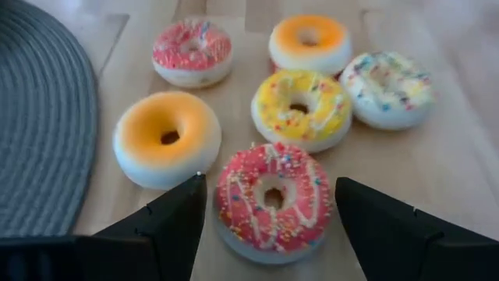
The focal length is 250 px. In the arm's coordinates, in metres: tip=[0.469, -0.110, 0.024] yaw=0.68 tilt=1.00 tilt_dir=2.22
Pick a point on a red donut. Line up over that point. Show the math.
Red donut: pixel (283, 230)
Spot straight below the gripper: (275, 186)
Error right in the picture: about 0.001 m
Error up in the picture: about -0.021 m
Picture right, in the arm's axes = (cos(yaw), sin(yaw)) = (cos(0.68), sin(0.68)) = (0.778, 0.629)
Picture up, in the arm's axes = (-sin(yaw), cos(yaw)) = (-0.629, 0.778)
Move = error right * picture right + error up * picture up = 0.001 * (0.778, 0.629) + (-0.021) * (-0.629, 0.778) = (0.014, -0.016) m
Goal = tip + move = (0.469, -0.110) + (0.014, -0.016) = (0.483, -0.126) m
Distance to move = sqrt(0.014^2 + (-0.016)^2) = 0.021 m
Lined up already (within 0.02 m)? 0.021 >= 0.02, so no
